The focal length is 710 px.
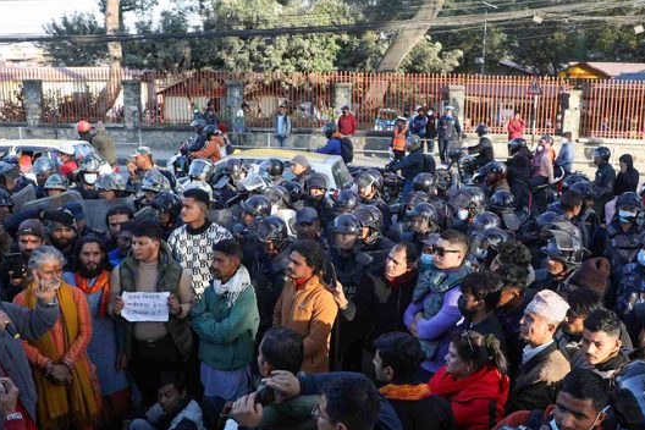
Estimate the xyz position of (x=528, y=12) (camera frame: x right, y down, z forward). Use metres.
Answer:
(7.33, -7.18, 25.33)

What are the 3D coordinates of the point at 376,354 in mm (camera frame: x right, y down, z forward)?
(276, 710, 3559)

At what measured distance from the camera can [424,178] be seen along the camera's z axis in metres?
9.87

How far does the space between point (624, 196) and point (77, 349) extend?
18.0 ft

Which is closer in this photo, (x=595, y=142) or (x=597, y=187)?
(x=597, y=187)

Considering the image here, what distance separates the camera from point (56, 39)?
84.7 feet

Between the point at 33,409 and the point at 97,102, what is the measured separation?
81.4 ft

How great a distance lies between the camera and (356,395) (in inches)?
107

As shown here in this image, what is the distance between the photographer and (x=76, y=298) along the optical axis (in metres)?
4.88

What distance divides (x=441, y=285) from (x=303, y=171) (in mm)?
5257

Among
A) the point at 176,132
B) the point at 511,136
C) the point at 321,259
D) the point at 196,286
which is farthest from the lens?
the point at 176,132

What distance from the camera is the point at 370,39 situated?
34519mm

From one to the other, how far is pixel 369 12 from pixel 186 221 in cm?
3802

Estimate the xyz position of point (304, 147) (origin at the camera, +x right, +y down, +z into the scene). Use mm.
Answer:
(-625, -2408, 25381)

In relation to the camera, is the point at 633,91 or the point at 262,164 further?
the point at 633,91

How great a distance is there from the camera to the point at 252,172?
9.06 meters

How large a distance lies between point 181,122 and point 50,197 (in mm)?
19220

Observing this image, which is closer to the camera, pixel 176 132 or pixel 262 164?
pixel 262 164

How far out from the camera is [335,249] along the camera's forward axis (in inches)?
241

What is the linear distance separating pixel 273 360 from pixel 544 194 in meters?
8.71

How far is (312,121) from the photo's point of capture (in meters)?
25.7

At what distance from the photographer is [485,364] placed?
372 cm

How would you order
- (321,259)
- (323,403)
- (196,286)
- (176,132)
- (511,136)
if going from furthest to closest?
1. (176,132)
2. (511,136)
3. (196,286)
4. (321,259)
5. (323,403)
